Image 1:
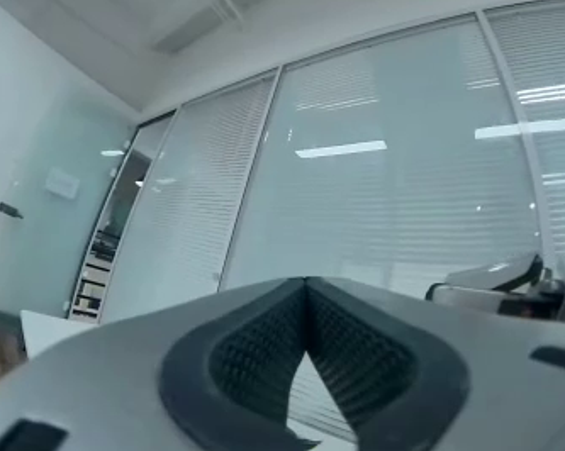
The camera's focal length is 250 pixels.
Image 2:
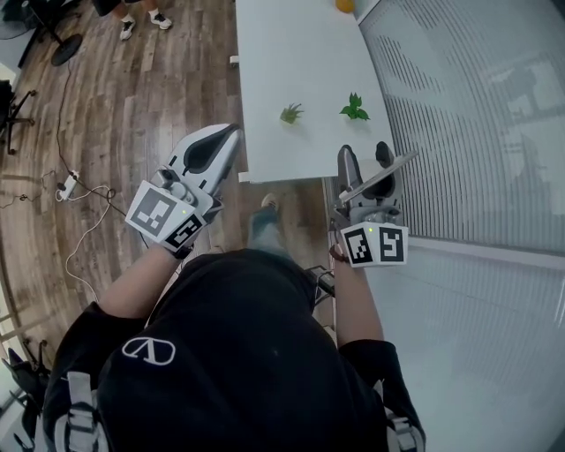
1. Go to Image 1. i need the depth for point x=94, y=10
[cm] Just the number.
175.0
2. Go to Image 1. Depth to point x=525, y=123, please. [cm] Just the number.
57.0
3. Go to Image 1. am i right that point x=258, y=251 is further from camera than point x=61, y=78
no
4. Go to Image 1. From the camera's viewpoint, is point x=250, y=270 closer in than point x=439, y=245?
no
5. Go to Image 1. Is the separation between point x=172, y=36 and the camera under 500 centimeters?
yes
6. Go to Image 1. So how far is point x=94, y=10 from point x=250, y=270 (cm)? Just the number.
309.5
